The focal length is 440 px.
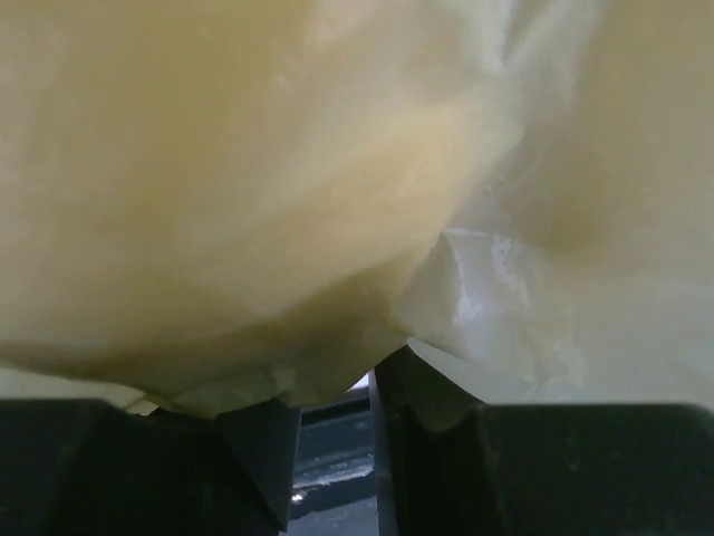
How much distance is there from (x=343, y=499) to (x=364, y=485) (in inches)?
0.87

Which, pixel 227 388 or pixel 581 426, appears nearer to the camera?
pixel 581 426

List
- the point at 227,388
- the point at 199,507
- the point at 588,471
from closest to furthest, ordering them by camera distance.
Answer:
the point at 588,471 → the point at 199,507 → the point at 227,388

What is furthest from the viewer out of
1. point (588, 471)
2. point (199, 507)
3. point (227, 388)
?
point (227, 388)

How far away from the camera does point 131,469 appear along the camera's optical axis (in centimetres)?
4.1

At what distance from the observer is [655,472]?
3.0cm

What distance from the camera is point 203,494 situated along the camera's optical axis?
0.06 m

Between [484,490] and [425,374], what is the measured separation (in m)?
0.07

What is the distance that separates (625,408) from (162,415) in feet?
0.21

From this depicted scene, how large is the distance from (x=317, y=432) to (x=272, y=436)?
0.16 m

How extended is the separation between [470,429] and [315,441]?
22.2 centimetres

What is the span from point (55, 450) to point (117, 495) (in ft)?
0.03

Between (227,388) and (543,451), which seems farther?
(227,388)

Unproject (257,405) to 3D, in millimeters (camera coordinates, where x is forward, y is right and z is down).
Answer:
(77, -18, 23)

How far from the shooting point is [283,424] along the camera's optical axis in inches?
3.78

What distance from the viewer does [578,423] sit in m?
0.03

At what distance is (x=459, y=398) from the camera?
8.1 cm

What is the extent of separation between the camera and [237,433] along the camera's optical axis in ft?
0.20

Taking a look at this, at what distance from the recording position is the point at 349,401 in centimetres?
21.9

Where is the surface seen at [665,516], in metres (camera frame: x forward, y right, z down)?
(0.028, 0.020, 0.016)

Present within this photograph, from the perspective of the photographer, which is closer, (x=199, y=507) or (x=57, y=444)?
(x=57, y=444)

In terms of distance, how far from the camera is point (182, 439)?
4.5 centimetres

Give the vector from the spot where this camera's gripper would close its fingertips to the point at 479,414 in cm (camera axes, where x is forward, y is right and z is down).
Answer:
(-11.6, 1.5, -0.8)

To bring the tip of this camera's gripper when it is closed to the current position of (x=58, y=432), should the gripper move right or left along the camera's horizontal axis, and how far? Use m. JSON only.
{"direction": "left", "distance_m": 0.016}

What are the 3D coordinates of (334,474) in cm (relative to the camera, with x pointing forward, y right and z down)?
(27.1, -1.6, 12.5)

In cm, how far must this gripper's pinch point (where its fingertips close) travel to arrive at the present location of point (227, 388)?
6.5
